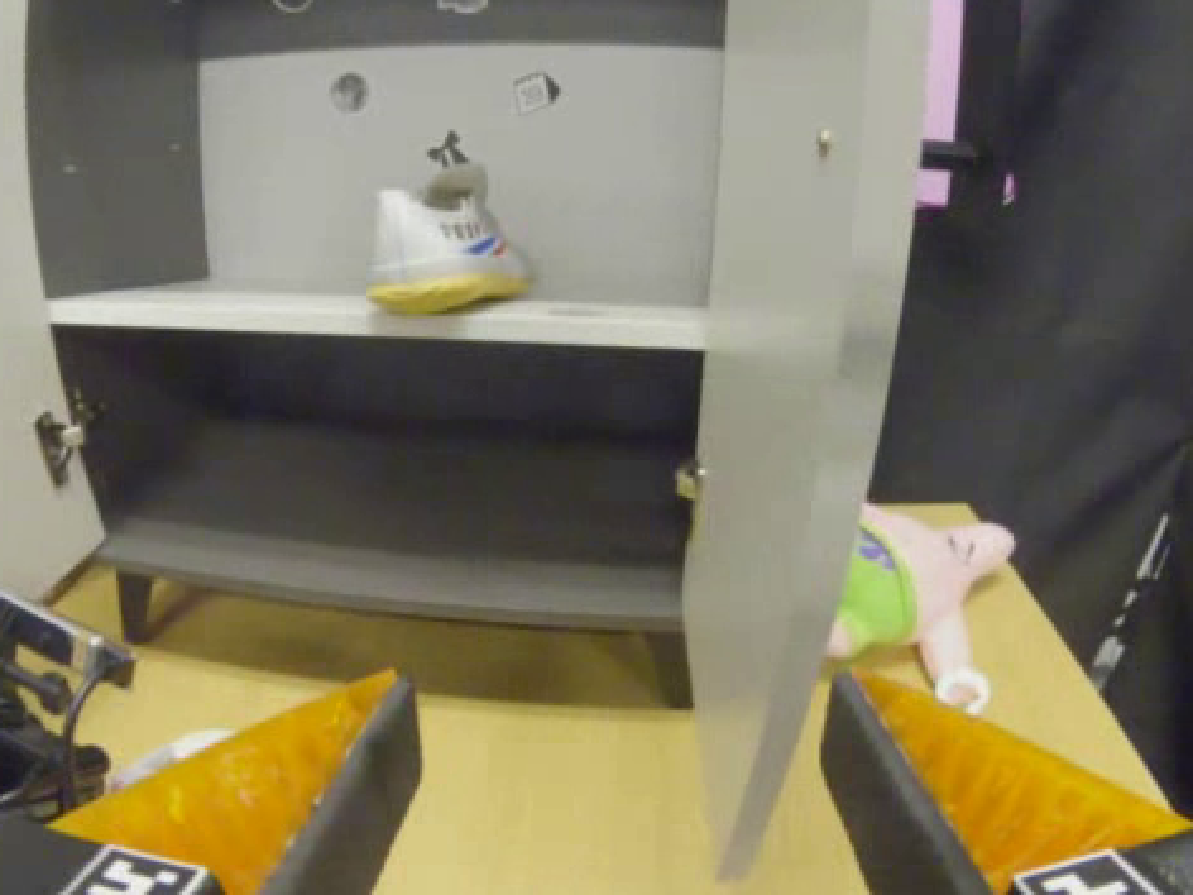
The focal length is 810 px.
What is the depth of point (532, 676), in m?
0.599
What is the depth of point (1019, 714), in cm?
53.6
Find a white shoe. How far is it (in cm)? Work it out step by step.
Position in the image: (446, 261)
Edges: (374, 257), (499, 227)
Apparent size = sqrt((499 - 374)**2 + (257 - 227)**2) = 129 px
True size ~ 7.1 cm
Distance = focal length * true size / apparent size = 810 * 7.1 / 129 = 44.6 cm
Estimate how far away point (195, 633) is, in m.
0.595
